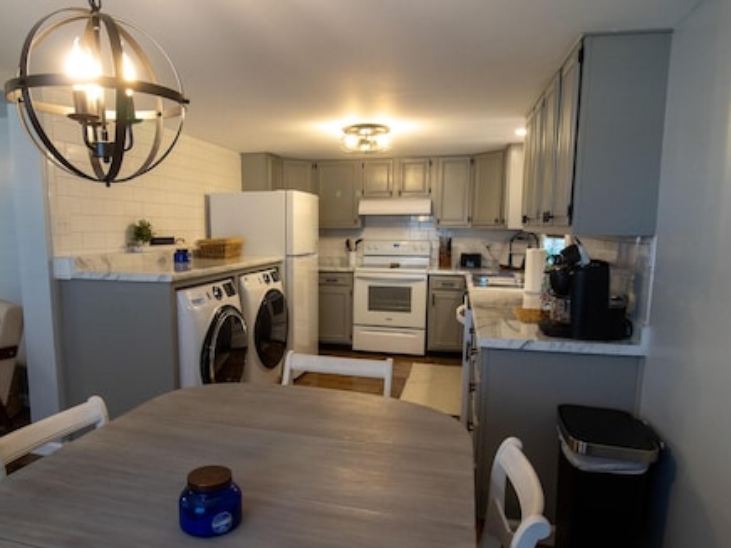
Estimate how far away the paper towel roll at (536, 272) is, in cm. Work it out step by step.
Endpoints: (536, 247), (533, 292)
True size: about 31.9 cm
Size in the image = sqrt((536 - 533)^2 + (292 - 247)^2) = 45 px
Focal length: about 500 px
Depth = focal length * true size / size in the image = 500 * 31.9 / 45 = 354.4 cm
